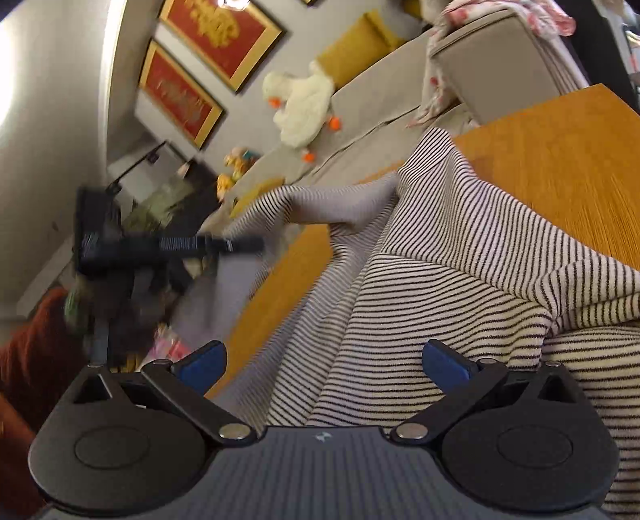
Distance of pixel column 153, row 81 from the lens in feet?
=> 6.9ft.
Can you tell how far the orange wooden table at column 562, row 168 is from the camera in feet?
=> 0.6ft.
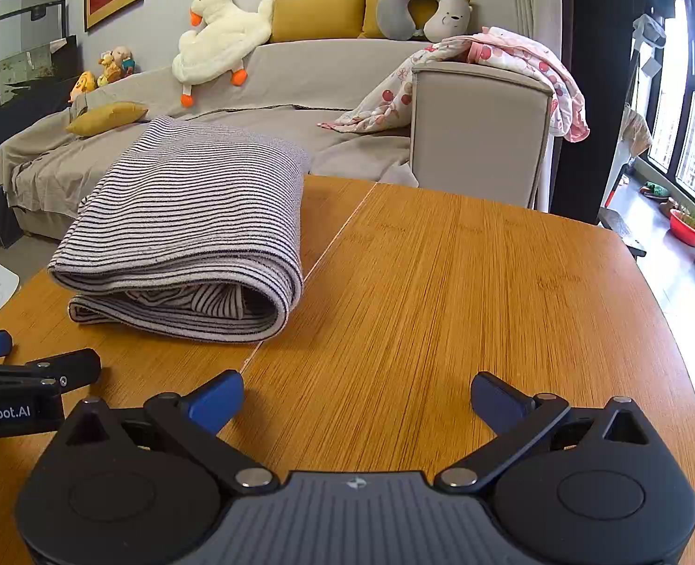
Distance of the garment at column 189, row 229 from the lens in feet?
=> 0.6ft.
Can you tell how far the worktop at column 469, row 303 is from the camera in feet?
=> 0.7ft.
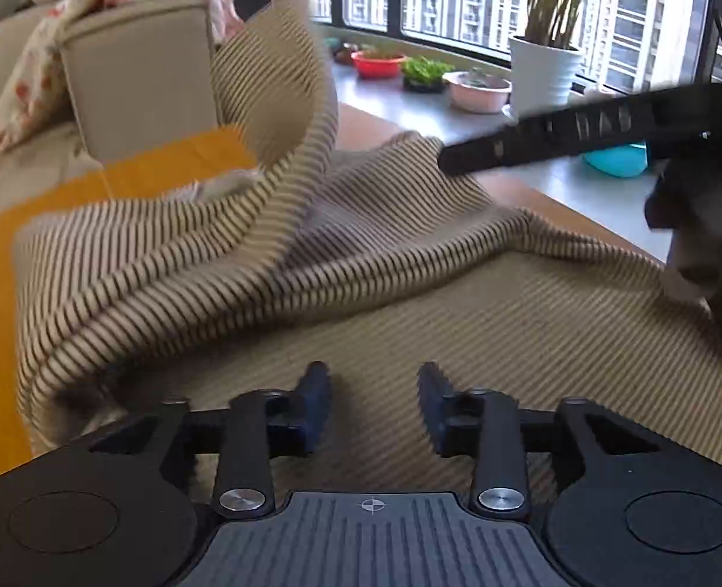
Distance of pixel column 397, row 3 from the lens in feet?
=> 8.1ft.
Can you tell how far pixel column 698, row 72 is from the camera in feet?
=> 4.1ft.
